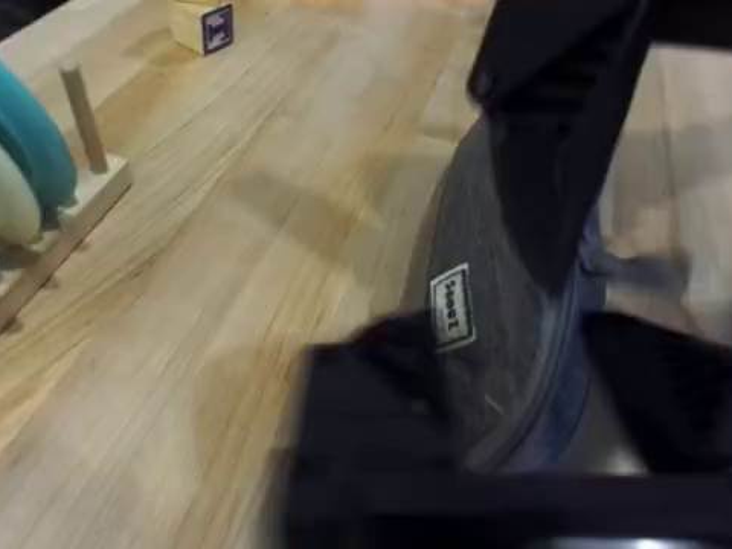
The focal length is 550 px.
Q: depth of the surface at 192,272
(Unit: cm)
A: 27.0 cm
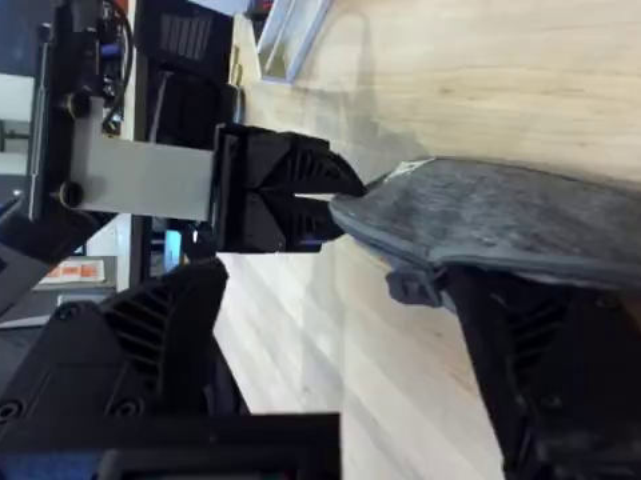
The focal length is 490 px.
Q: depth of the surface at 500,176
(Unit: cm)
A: 23.3 cm
